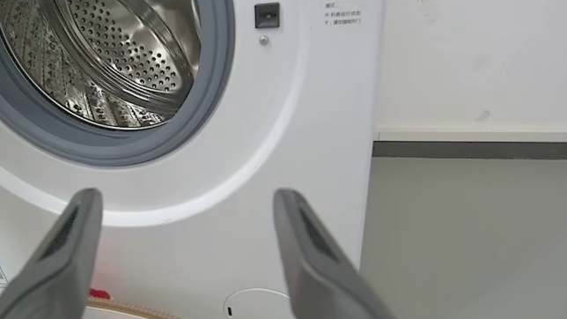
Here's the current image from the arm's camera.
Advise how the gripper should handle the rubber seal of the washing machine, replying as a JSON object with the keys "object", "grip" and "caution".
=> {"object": "rubber door seal", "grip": "light pinch", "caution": "avoid pulling hard or scraping it, as the rubber can tear"}
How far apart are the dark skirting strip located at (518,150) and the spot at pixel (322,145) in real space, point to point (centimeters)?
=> It's about 79.2 cm.
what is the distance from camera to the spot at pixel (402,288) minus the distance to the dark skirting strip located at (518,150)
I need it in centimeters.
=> Around -32.0 cm, I think.
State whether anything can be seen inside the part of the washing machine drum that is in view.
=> The visible part of the drum looks empty.
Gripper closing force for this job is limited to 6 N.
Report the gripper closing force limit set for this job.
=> The gripper closing force limit is 6 N.
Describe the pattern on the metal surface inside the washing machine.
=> The metal is dotted with many small round holes.
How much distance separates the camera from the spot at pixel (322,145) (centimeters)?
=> Roughly 45.4 cm from the viewpoint.
